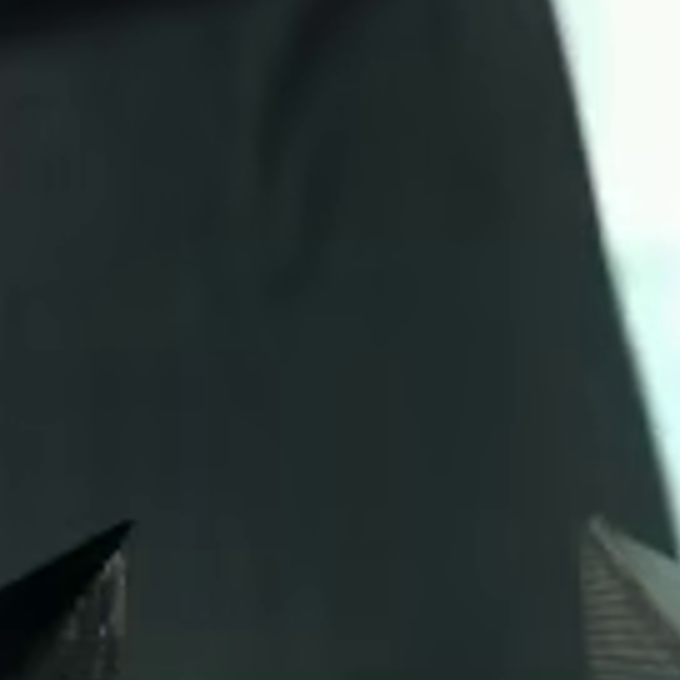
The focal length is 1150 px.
Depth-wise, which is further back, pixel (432, 452) or pixel (87, 317)?
a. pixel (432, 452) b. pixel (87, 317)
Answer:
b
What's the distance between pixel (432, 452) and pixel (87, 317)?
a. 12.7 cm b. 8.3 cm
Answer:
a
I'd like to know which is nearer the camera: pixel (527, 187) or pixel (247, 387).
a. pixel (247, 387) b. pixel (527, 187)
Answer:
b
Camera-to-pixel (417, 437) range?
a. 8.8 cm b. 4.7 cm c. 31.1 cm d. 16.5 cm
Answer:
c
Between pixel (297, 462) and pixel (417, 437), how far is it?
a. 6.5 cm b. 9.8 cm c. 4.2 cm
Answer:
c
What distance is pixel (297, 462) from the camera at?
a. 23.3 cm b. 33.5 cm
Answer:
b
What's the distance from my viewpoint to pixel (317, 547)?
a. 17.7 cm b. 63.7 cm c. 33.6 cm
Answer:
c
Estimate the true distance between pixel (317, 547) and pixel (247, 387).
a. 5.1 cm b. 7.9 cm
Answer:
a
